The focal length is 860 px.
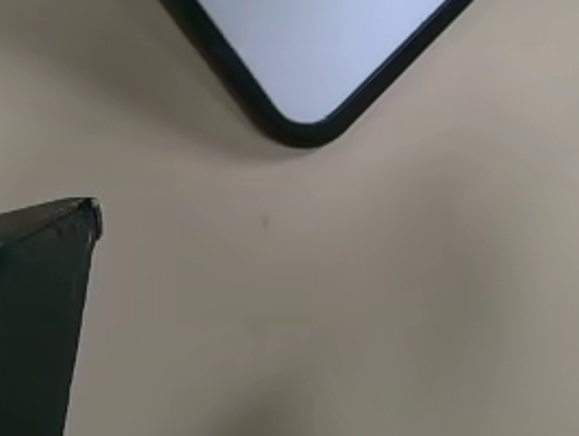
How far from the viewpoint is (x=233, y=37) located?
0.15 meters

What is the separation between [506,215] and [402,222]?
0.02 metres

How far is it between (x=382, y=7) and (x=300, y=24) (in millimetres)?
18

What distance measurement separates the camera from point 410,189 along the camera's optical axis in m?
0.17

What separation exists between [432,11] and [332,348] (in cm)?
6.9

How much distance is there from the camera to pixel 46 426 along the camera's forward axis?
0.09 metres

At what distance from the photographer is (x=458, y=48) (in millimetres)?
176

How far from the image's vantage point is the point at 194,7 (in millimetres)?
145

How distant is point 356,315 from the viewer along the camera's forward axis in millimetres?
154

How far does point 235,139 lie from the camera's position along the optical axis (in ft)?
0.54

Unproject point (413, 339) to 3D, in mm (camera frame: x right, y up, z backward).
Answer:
(22, -21, -152)

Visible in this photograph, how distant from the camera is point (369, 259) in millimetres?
159

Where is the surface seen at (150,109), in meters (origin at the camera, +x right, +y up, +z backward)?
(-0.027, 0.021, -0.165)

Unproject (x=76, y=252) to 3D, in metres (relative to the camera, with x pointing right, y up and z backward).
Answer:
(-0.024, -0.004, -0.099)

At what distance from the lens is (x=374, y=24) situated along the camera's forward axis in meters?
0.16

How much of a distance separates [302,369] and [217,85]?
5.8cm
